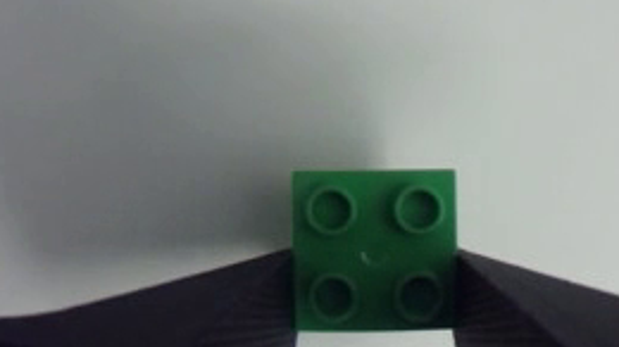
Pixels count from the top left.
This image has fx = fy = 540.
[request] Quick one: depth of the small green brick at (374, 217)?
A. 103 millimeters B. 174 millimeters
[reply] A
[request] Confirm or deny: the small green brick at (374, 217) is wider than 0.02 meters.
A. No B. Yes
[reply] B
